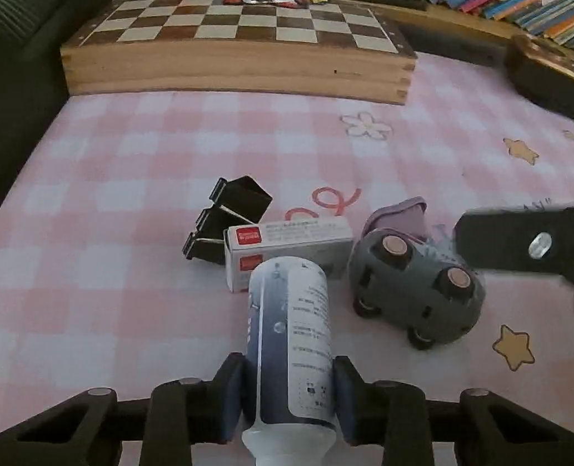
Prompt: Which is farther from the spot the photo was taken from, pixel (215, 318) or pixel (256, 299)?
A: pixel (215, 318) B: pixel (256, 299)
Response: A

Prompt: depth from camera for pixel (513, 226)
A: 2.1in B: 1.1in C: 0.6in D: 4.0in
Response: D

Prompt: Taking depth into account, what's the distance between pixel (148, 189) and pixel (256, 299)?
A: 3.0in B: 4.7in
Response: B

